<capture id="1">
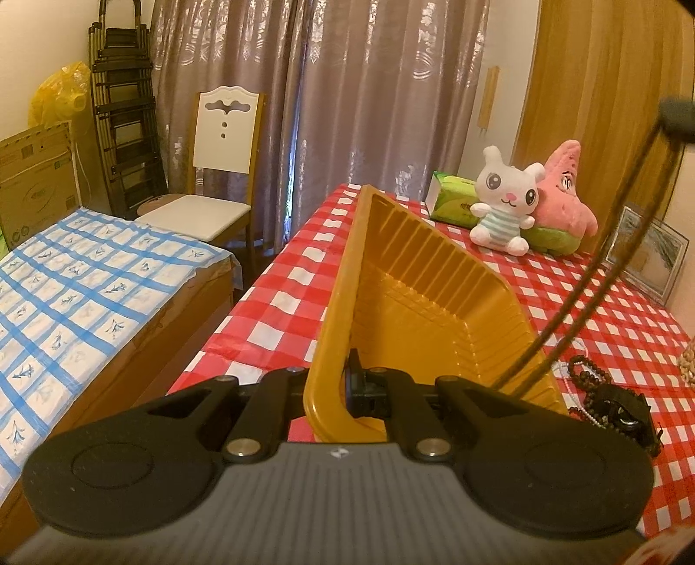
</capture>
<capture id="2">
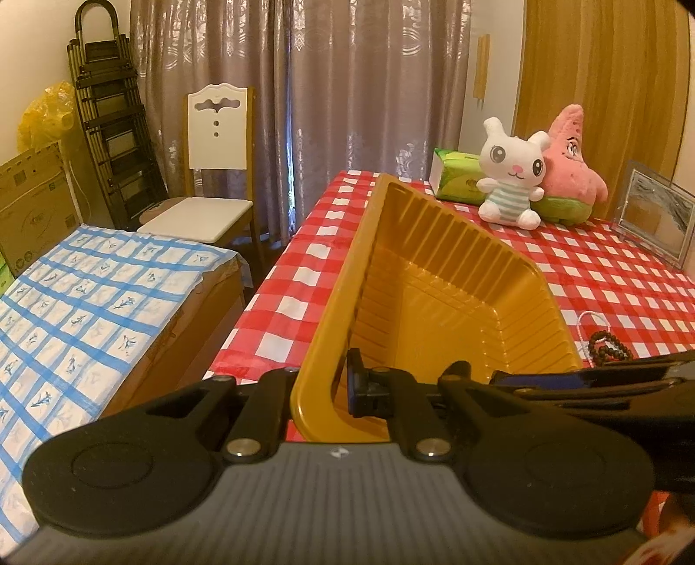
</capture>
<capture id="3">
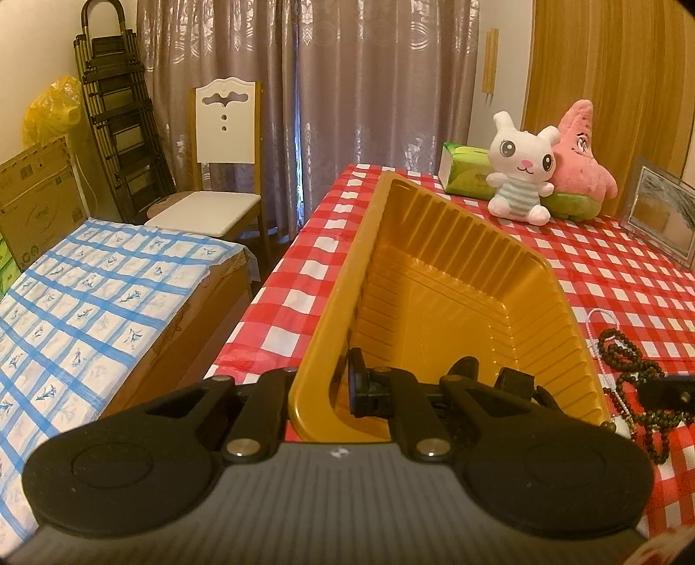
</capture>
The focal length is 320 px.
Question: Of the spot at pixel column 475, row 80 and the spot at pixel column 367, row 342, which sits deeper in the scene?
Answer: The spot at pixel column 475, row 80.

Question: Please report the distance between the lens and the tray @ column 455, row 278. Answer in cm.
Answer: 32.7 cm.

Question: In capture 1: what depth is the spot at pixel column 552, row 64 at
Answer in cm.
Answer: 46.5 cm.

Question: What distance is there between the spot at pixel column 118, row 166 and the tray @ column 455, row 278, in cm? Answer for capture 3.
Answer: 191.1 cm.

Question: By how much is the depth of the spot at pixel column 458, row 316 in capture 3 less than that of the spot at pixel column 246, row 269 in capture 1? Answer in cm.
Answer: 127.6 cm.

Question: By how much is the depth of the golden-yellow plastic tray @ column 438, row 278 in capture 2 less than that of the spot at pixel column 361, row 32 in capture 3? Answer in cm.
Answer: 80.7 cm.

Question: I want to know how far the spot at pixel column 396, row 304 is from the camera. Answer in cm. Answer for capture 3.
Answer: 26.4 cm.

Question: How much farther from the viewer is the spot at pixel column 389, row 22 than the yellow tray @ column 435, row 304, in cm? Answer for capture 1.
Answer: 78.3 cm.

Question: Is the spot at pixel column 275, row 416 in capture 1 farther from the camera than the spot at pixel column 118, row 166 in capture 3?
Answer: No.

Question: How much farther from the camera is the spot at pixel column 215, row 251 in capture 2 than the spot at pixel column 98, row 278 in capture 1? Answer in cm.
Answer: 19.3 cm.

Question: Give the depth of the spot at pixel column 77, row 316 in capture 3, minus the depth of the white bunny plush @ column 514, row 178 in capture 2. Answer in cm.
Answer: 17.4 cm.

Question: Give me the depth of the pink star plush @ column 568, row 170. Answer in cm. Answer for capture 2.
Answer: 46.8 cm.

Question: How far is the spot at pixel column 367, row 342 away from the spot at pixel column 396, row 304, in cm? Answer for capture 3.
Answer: 5.8 cm.

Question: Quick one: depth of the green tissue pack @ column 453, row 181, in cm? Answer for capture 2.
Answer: 54.9 cm.

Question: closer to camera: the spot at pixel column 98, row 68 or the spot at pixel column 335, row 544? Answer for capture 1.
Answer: The spot at pixel column 335, row 544.

